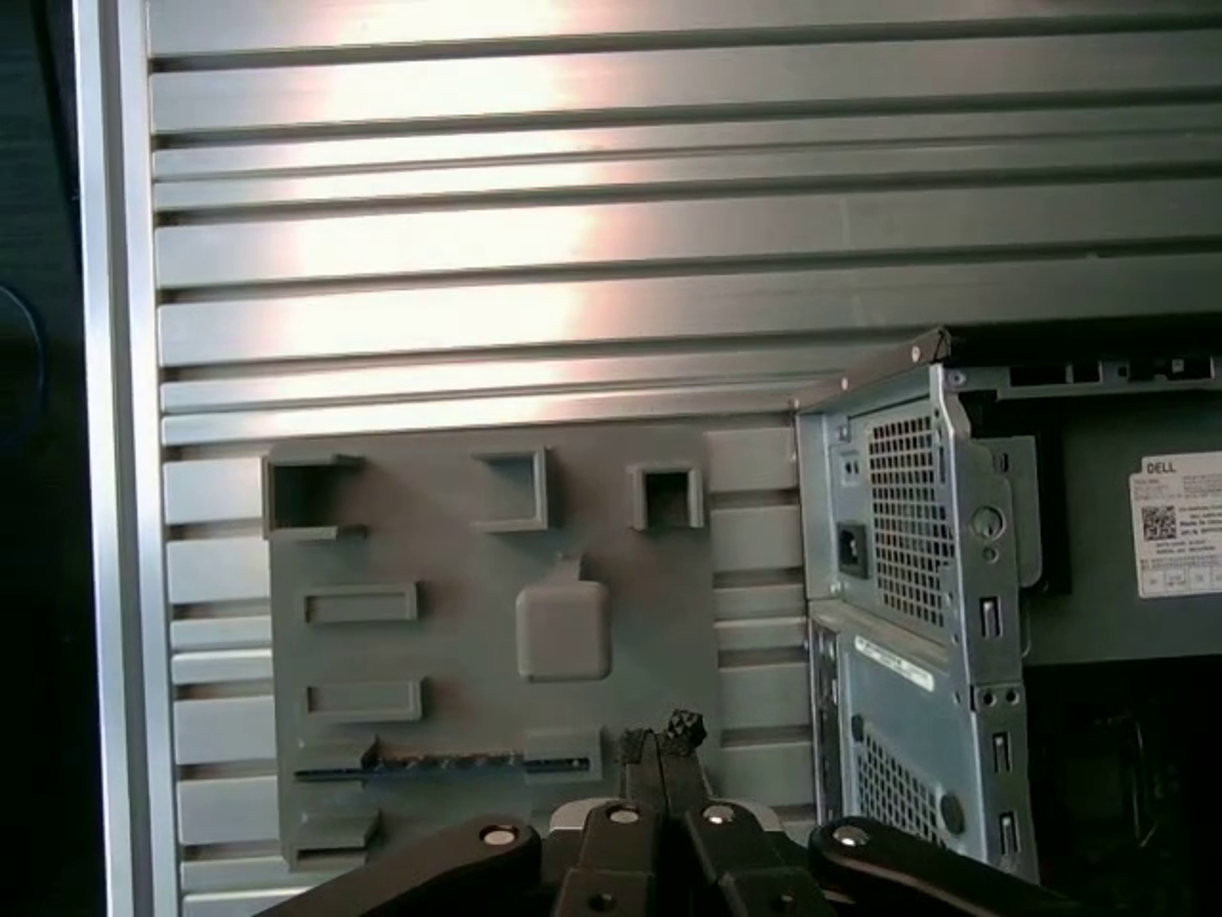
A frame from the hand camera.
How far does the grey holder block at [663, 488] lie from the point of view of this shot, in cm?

That's 36.2 cm.

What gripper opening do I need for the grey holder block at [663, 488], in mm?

Roughly 32 mm.

